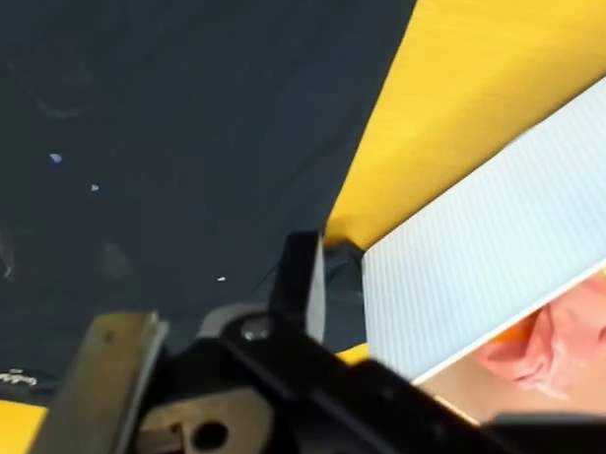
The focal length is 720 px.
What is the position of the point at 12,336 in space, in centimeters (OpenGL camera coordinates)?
(-24.7, -9.3, -66.7)

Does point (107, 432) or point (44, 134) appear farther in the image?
point (44, 134)

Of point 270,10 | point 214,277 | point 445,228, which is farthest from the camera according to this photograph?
point 214,277

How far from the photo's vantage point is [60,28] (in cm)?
48.4

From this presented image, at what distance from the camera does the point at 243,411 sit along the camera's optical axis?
11.1 centimetres

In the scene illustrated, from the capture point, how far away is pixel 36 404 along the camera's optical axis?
72.7 centimetres

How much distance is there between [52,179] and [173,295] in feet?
0.466

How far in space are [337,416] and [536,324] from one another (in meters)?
0.529

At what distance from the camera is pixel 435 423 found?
8.7 cm

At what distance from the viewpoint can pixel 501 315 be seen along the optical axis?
45.0 cm

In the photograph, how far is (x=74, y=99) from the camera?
518 millimetres

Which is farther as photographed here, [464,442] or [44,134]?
[44,134]

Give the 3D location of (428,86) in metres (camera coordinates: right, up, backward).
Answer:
(0.090, 0.102, -0.509)

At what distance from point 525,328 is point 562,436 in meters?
0.531

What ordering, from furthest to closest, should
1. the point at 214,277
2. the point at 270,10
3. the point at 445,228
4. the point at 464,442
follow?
the point at 214,277
the point at 445,228
the point at 270,10
the point at 464,442

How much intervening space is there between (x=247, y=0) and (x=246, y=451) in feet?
1.309

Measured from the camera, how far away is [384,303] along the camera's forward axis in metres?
0.552

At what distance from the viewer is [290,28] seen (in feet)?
1.583

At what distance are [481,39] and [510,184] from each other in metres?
0.108

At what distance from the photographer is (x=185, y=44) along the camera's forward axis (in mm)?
490

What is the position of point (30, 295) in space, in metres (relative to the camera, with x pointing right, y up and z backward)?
(-0.222, -0.056, -0.636)

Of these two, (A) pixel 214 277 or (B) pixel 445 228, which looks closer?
(B) pixel 445 228

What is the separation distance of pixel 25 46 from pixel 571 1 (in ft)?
1.194
